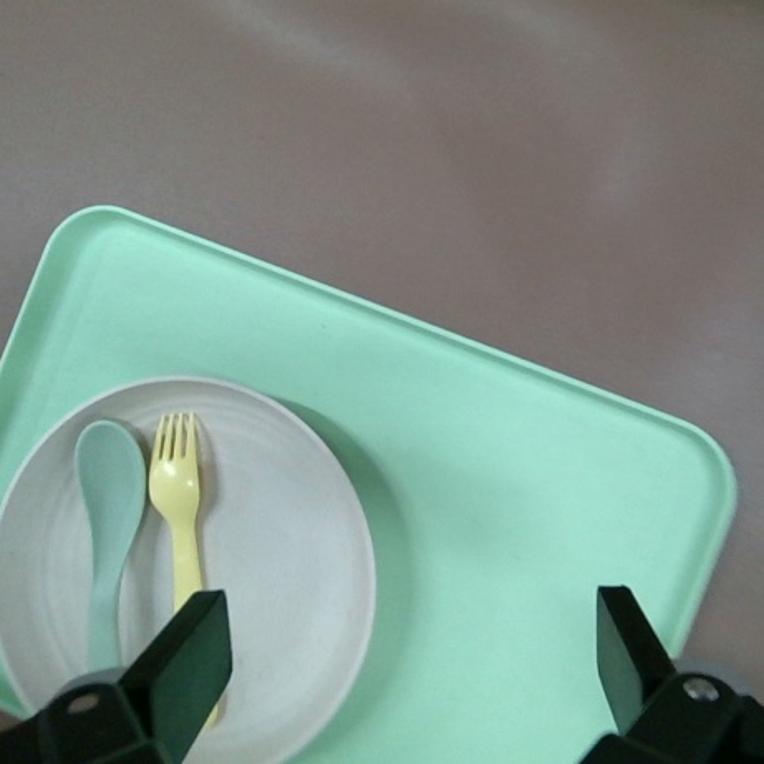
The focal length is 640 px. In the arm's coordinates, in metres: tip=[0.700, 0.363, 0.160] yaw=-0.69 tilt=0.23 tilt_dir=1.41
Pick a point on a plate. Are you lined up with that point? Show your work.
Plate: pixel (284, 541)
Going straight down, the gripper lands at: (470, 513)
Gap right in the picture ~ -0.095 m
Gap up in the picture ~ -0.014 m
Picture right, in the arm's axes = (cos(yaw), sin(yaw)) = (cos(-0.69), sin(-0.69)) = (0.771, -0.637)
Picture up, in the arm's axes = (-sin(yaw), cos(yaw)) = (0.637, 0.771)
Move = gap right * picture right + gap up * picture up = -0.095 * (0.771, -0.637) + (-0.014) * (0.637, 0.771) = (-0.082, 0.050) m
Goal = tip + move = (0.700, 0.363) + (-0.082, 0.050) = (0.618, 0.413) m
Distance to move = sqrt((-0.082)**2 + 0.050**2) = 0.096 m
Lined up (within 0.02 m)? 0.096 >= 0.02, so no
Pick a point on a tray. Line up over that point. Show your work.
Tray: pixel (516, 486)
Going straight down, the gripper lands at: (470, 513)
Gap right in the picture ~ 0.024 m
Gap up in the picture ~ 0.013 m
Picture right, in the arm's axes = (cos(yaw), sin(yaw)) = (cos(-0.69), sin(-0.69)) = (0.771, -0.637)
Picture up, in the arm's axes = (-sin(yaw), cos(yaw)) = (0.637, 0.771)
Move = gap right * picture right + gap up * picture up = 0.024 * (0.771, -0.637) + 0.013 * (0.637, 0.771) = (0.027, -0.005) m
Goal = tip + move = (0.700, 0.363) + (0.027, -0.005) = (0.727, 0.358) m
Distance to move = sqrt(0.027**2 + (-0.005)**2) = 0.027 m
Already lined up (within 0.02 m)? 0.027 >= 0.02, so no
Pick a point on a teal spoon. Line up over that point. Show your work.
Teal spoon: pixel (111, 473)
Going straight down, the gripper lands at: (470, 513)
Gap right in the picture ~ -0.183 m
Gap up in the picture ~ 0.023 m
Picture right, in the arm's axes = (cos(yaw), sin(yaw)) = (cos(-0.69), sin(-0.69)) = (0.771, -0.637)
Picture up, in the arm's axes = (-sin(yaw), cos(yaw)) = (0.637, 0.771)
Move = gap right * picture right + gap up * picture up = -0.183 * (0.771, -0.637) + 0.023 * (0.637, 0.771) = (-0.126, 0.134) m
Goal = tip + move = (0.700, 0.363) + (-0.126, 0.134) = (0.574, 0.497) m
Distance to move = sqrt((-0.126)**2 + 0.134**2) = 0.184 m
Already lined up (within 0.02 m)? 0.184 >= 0.02, so no
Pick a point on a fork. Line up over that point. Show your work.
Fork: pixel (174, 458)
Going straight down, the gripper lands at: (470, 513)
Gap right in the picture ~ -0.151 m
Gap up in the picture ~ 0.029 m
Picture right, in the arm's axes = (cos(yaw), sin(yaw)) = (cos(-0.69), sin(-0.69)) = (0.771, -0.637)
Picture up, in the arm's axes = (-sin(yaw), cos(yaw)) = (0.637, 0.771)
Move = gap right * picture right + gap up * picture up = -0.151 * (0.771, -0.637) + 0.029 * (0.637, 0.771) = (-0.098, 0.119) m
Goal = tip + move = (0.700, 0.363) + (-0.098, 0.119) = (0.602, 0.482) m
Distance to move = sqrt((-0.098)**2 + 0.119**2) = 0.154 m
Already lined up (within 0.02 m)? 0.154 >= 0.02, so no
